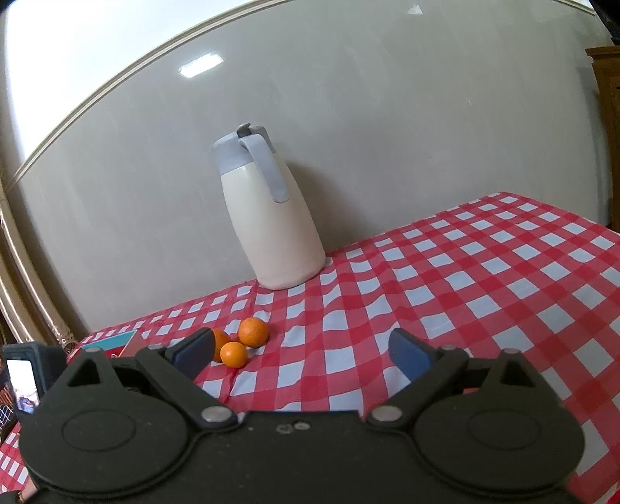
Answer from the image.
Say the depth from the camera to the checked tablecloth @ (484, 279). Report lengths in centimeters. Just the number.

29.6

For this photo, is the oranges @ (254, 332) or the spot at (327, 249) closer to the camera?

oranges @ (254, 332)

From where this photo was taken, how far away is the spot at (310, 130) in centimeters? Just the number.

51.3

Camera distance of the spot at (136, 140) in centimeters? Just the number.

51.3

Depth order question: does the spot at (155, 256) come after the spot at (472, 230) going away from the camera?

yes

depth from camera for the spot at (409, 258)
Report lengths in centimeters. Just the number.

41.4

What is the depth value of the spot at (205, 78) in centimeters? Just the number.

47.2

